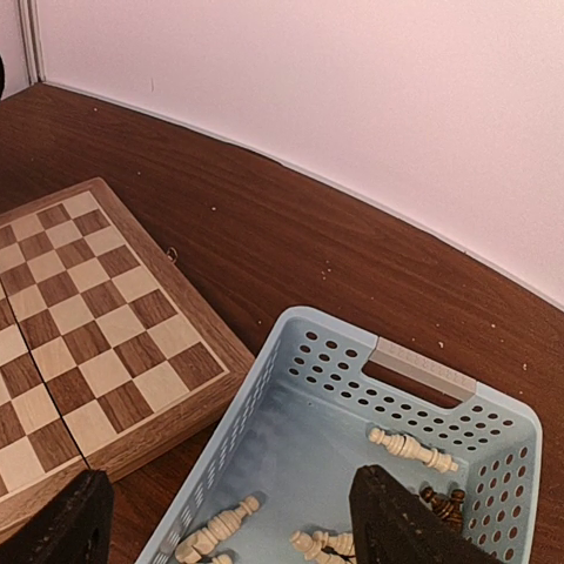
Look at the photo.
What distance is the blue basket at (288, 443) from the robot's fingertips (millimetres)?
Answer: 200 mm
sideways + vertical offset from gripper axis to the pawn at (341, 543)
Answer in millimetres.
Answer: right by 75 mm / down by 160 mm
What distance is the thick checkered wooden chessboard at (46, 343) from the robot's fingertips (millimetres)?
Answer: 236 mm
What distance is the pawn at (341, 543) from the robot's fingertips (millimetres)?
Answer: 188 mm
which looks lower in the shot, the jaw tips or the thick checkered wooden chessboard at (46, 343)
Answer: the jaw tips
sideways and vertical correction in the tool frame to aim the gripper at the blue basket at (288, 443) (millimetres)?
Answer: right by 44 mm / down by 134 mm
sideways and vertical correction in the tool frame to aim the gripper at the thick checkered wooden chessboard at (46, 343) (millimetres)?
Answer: left by 139 mm / down by 72 mm
